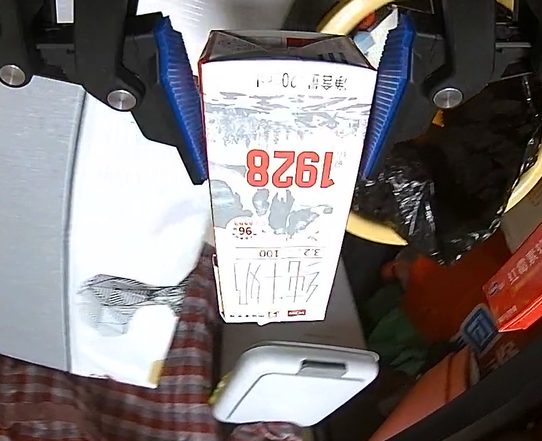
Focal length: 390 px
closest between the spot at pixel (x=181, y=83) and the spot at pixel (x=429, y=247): the spot at pixel (x=181, y=83)
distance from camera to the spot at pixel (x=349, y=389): 50 centimeters
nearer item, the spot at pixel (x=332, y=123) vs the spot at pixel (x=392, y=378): the spot at pixel (x=332, y=123)
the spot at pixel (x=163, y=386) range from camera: 59 centimeters
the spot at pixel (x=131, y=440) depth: 53 centimeters
